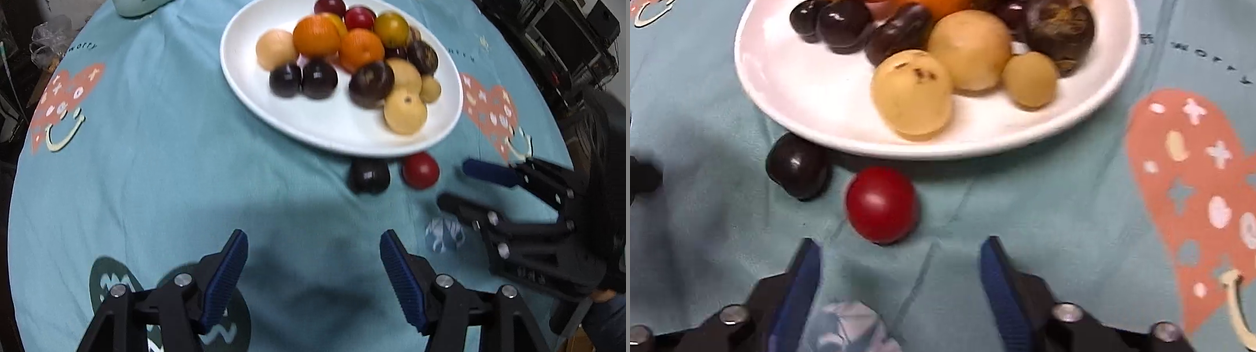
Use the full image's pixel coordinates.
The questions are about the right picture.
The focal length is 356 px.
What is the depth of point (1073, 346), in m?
0.063
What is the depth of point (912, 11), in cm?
16.6
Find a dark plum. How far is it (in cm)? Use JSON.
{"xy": [797, 167], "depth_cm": 15.9}
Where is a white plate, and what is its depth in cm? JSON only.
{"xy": [803, 91], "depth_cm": 19.8}
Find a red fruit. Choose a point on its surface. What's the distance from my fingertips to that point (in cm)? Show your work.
Where the fingertips would meet: at (905, 253), depth ≈ 12.9 cm
Red fruit: at (881, 204), depth ≈ 14.0 cm
Forward = object depth - fingertip depth = 14.0 - 12.9 = 1.1 cm
Right of the fingertips ≈ -0.9 cm
Down from the fingertips ≈ -1.7 cm
Straight-line distance = √(forward² + right² + down²) = √(1.1² + (-0.9)² + (-1.7)²) = 2.2 cm
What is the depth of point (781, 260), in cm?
15.6
